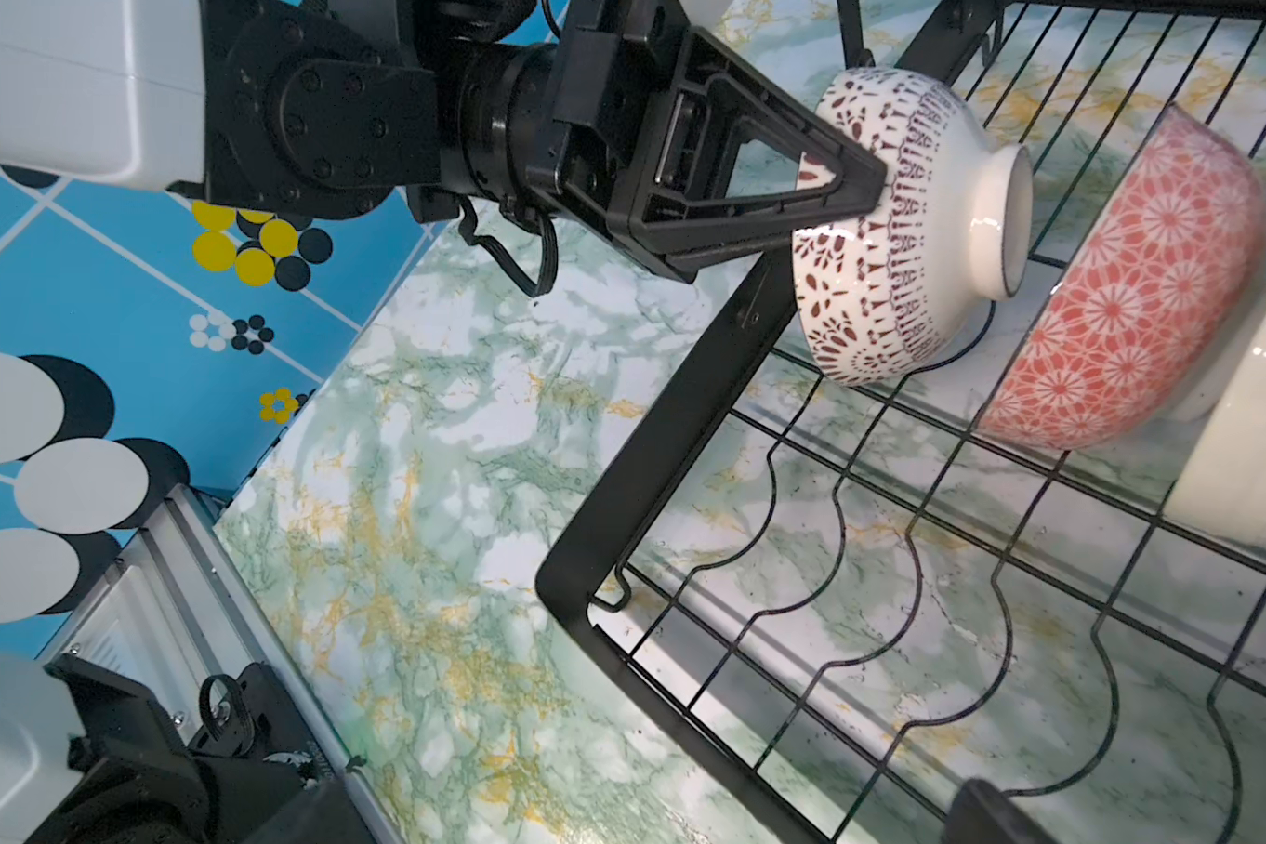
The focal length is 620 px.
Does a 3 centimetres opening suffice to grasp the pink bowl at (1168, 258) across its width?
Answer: No.
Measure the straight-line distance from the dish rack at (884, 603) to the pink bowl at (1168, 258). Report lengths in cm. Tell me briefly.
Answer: That's roughly 15.2 centimetres.
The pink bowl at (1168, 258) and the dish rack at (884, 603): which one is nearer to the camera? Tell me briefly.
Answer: Looks like the pink bowl.
